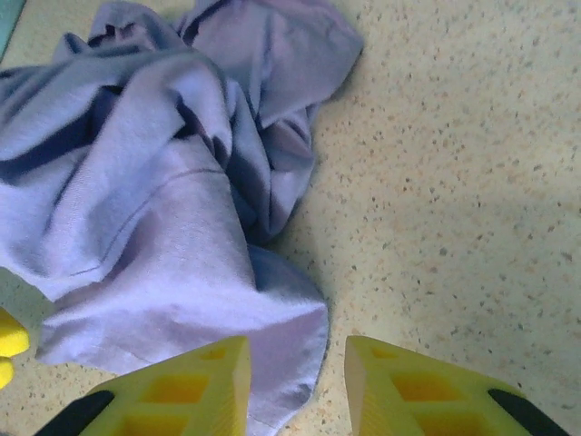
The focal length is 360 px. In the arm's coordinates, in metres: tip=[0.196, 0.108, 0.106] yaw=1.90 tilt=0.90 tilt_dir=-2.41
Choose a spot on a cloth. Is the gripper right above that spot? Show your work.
Cloth: pixel (158, 156)
Where the gripper would land: (384, 351)
Gap right in the image ≈ -0.072 m
Gap up in the image ≈ 0.083 m
Image right, in the arm's axes = (cos(yaw), sin(yaw)) = (cos(1.90), sin(1.90)) = (-0.323, 0.946)
Image up, in the arm's axes = (-sin(yaw), cos(yaw)) = (-0.946, -0.323)
Move = gap right × image right + gap up × image up = -0.072 × (-0.323, 0.946) + 0.083 × (-0.946, -0.323) = (-0.055, -0.095) m
Target = tip + move = (0.196, 0.108) + (-0.055, -0.095) = (0.141, 0.013) m
Distance to move = √((-0.055)² + (-0.095)²) = 0.110 m
Lined up (within 0.02 m)? 0.110 ≥ 0.02, so no
